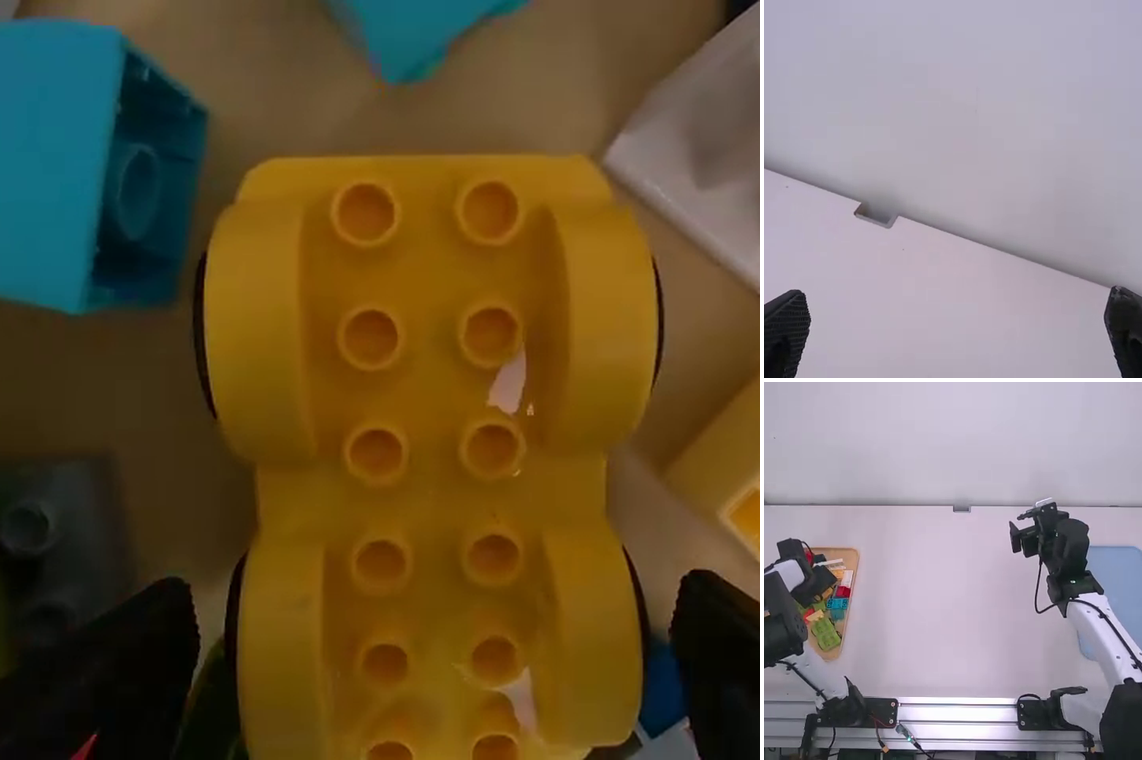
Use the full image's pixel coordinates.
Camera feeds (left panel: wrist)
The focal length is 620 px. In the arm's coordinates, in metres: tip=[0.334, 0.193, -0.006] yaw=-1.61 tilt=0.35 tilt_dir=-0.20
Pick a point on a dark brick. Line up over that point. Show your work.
Dark brick: at (56, 547)
Where the gripper would land: (436, 610)
Gap right in the picture ≈ -0.061 m
Gap up in the picture ≈ 0.009 m
Picture right, in the arm's axes = (cos(yaw), sin(yaw)) = (cos(-1.61), sin(-1.61)) = (-0.039, -0.999)
Picture up, in the arm's axes = (-sin(yaw), cos(yaw)) = (0.999, -0.039)
Move = gap right × picture right + gap up × picture up = -0.061 × (-0.039, -0.999) + 0.009 × (0.999, -0.039) = (0.011, 0.061) m
Goal = tip + move = (0.334, 0.193) + (0.011, 0.061) = (0.345, 0.254) m
Distance to move = √(0.011² + 0.061²) = 0.062 m
Lined up already (within 0.02 m)? 0.062 ≥ 0.02, so no
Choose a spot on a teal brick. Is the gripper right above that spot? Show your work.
Teal brick: at (7, 168)
Where the gripper would land: (436, 610)
Gap right in the picture ≈ -0.049 m
Gap up in the picture ≈ 0.062 m
Picture right, in the arm's axes = (cos(yaw), sin(yaw)) = (cos(-1.61), sin(-1.61)) = (-0.039, -0.999)
Picture up, in the arm's axes = (-sin(yaw), cos(yaw)) = (0.999, -0.039)
Move = gap right × picture right + gap up × picture up = -0.049 × (-0.039, -0.999) + 0.062 × (0.999, -0.039) = (0.064, 0.047) m
Goal = tip + move = (0.334, 0.193) + (0.064, 0.047) = (0.398, 0.240) m
Distance to move = √(0.064² + 0.047²) = 0.079 m
Lined up (within 0.02 m)? 0.079 ≥ 0.02, so no
